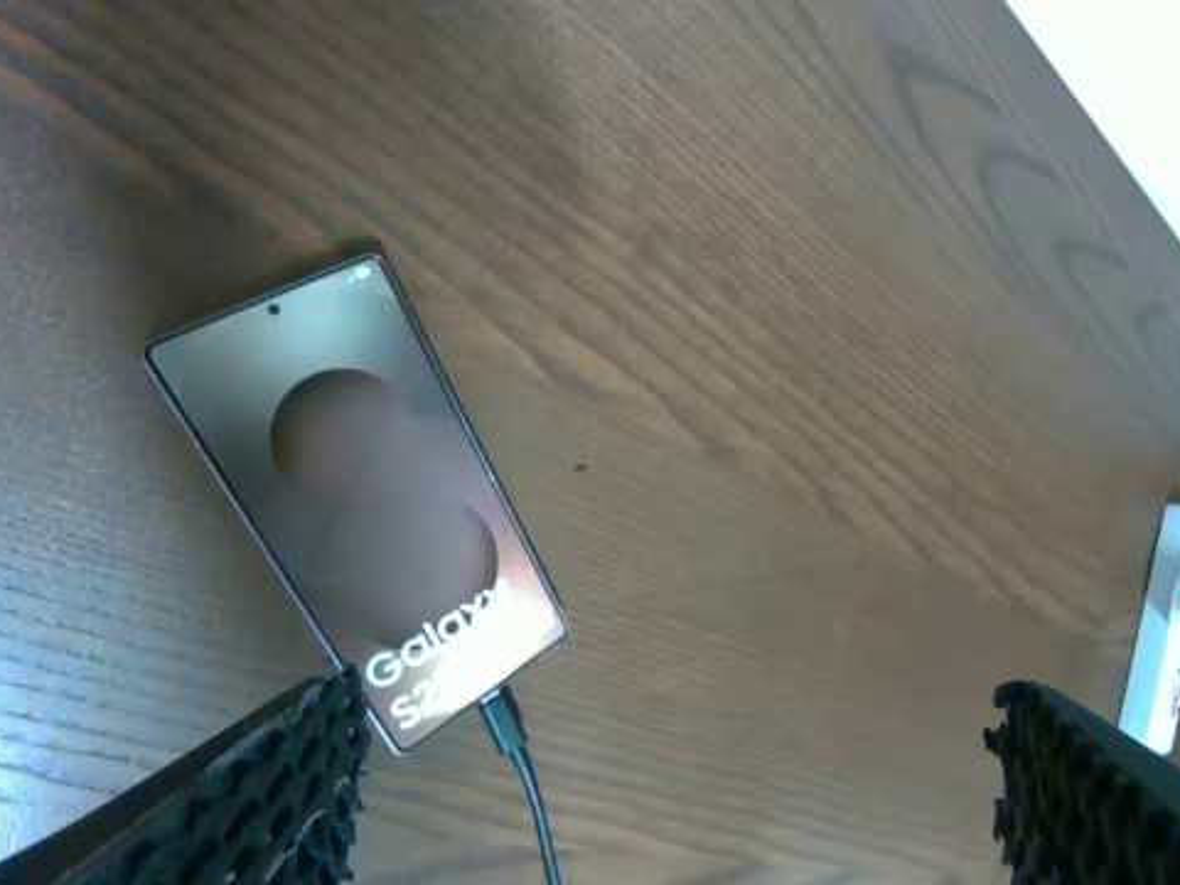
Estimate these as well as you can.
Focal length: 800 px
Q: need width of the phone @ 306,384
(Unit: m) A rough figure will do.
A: 0.08 m
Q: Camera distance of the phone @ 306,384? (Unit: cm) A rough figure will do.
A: 26 cm
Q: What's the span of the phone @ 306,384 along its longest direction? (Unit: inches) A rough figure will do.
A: 6 in
